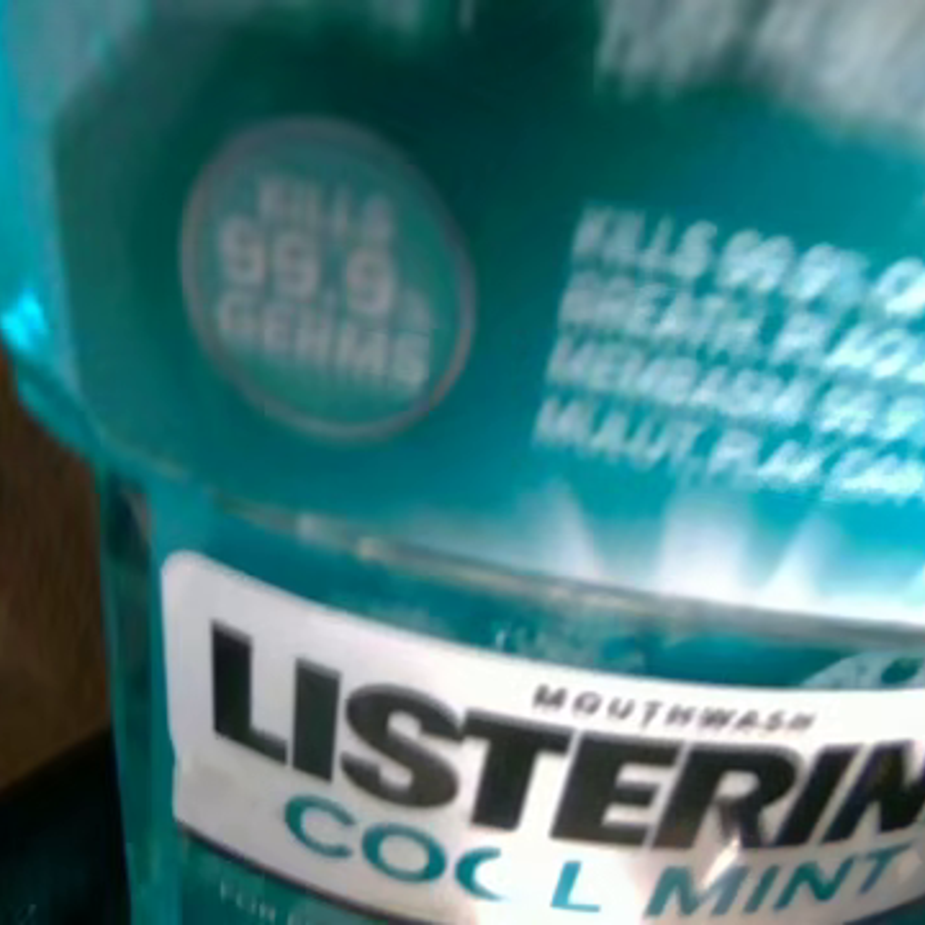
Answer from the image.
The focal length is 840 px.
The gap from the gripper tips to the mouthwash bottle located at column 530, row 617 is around 5.2 centimetres.
